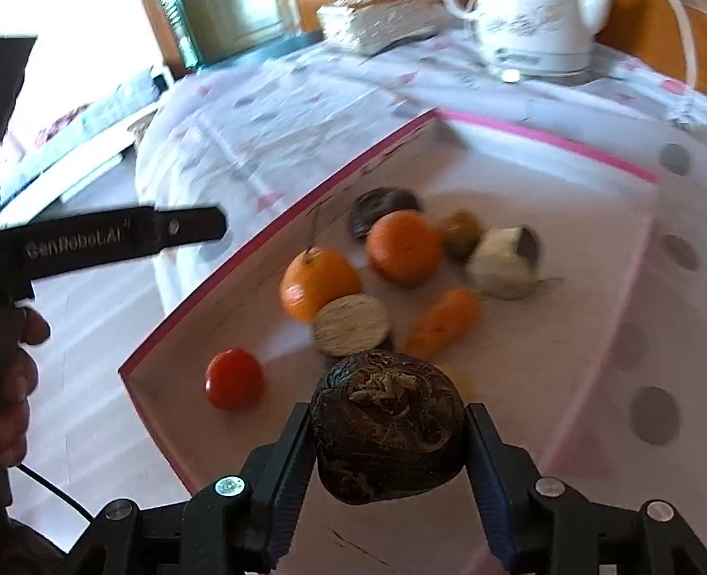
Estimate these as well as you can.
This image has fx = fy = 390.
[request] For this image, determine the depth of the red tomato near (234,378).
[reply] 16.8 centimetres.
[request] what's the real distance the dark brown wrinkled fruit near (388,433) to the red tomato near (234,378)
[reply] 9.6 centimetres.
[request] The pink-rimmed box near (530,139) and the dark brown wrinkled fruit near (388,433): which is further from the camera?
[reply] The pink-rimmed box.
